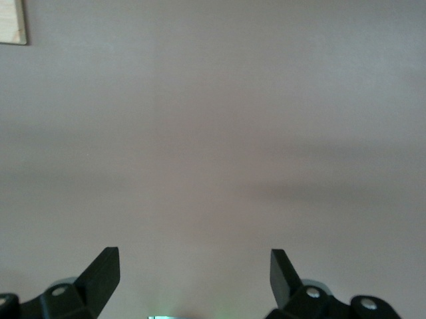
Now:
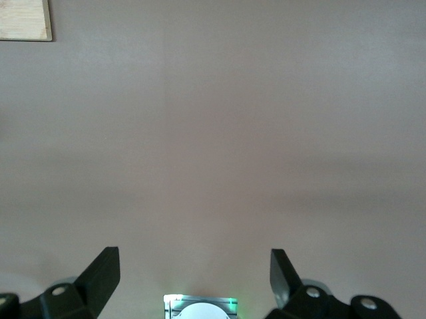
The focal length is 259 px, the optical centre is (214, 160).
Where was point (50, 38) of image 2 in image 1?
[24, 42]
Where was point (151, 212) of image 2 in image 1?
[136, 232]
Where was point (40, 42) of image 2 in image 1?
[12, 45]
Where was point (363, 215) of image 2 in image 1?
[355, 238]
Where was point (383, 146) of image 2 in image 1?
[378, 171]
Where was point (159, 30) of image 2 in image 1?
[149, 40]
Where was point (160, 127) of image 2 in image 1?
[148, 144]
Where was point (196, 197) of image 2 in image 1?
[184, 217]
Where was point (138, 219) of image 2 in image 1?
[122, 238]
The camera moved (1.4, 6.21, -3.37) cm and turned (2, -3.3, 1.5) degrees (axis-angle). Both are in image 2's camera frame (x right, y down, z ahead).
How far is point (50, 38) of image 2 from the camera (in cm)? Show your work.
Match in image 1: (24, 42)
Lens distortion: small
Without the rotation = (24, 42) rotated by (-2, 3.3, -1.5) degrees = (46, 62)
Disparity in y = 62 - 38 = 24 px
Pixels from centre = 62 - 160 = -98 px
Depth = (focal length * move down - pixels from centre * move ahead) / disparity = (259 * 6.21 - (-98) * (-3.37)) / 24 = (1608.39 - 330.26) / 24 = 1278.13 / 24 = 53.3 cm
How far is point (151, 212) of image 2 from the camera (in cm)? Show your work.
Match in image 1: (136, 232)
Lens distortion: small
Without the rotation = (136, 232) rotated by (-2, 3.3, -1.5) degrees = (153, 242)
Disparity in y = 242 - 212 = 30 px
Pixels from centre = 242 - 160 = 82 px
Depth = (focal length * move down - pixels from centre * move ahead) / disparity = (259 * 6.21 - 82 * (-3.37)) / 30 = (1608.39 - (-276.34)) / 30 = 1884.73 / 30 = 62.8 cm
